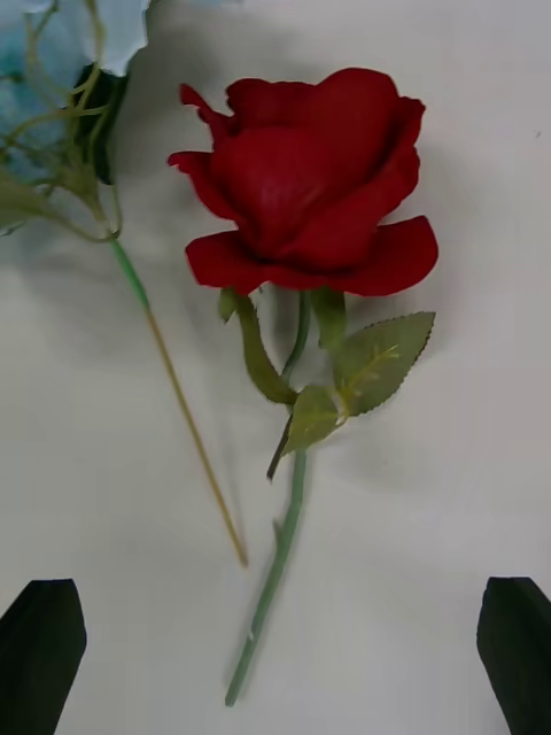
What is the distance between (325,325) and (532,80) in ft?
0.389

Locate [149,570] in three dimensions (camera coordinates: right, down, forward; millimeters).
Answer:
(-69, 115, 257)

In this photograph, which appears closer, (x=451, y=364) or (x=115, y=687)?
(x=451, y=364)

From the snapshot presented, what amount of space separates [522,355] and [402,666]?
0.534 ft

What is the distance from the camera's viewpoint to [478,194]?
0.177 meters

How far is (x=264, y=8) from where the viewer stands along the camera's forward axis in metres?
0.189

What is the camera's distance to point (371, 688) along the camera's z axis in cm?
22.9

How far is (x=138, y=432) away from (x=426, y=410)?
14.7cm

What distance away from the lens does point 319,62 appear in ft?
0.610

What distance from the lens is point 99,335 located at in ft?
0.788

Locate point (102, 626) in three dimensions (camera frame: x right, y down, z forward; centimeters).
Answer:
(-10.3, 15.9, 27.6)

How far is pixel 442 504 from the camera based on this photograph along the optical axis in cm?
20.2

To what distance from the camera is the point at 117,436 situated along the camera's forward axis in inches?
9.75

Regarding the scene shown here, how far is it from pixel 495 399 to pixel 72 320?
0.212 metres

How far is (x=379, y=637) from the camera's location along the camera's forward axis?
223 mm

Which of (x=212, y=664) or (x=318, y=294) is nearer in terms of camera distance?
(x=318, y=294)

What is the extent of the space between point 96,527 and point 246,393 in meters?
0.128

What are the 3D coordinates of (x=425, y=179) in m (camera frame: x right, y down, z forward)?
(0.063, -0.077, 0.182)

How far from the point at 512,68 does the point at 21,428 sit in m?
0.298

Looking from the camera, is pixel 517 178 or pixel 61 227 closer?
pixel 517 178

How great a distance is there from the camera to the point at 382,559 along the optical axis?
0.215m
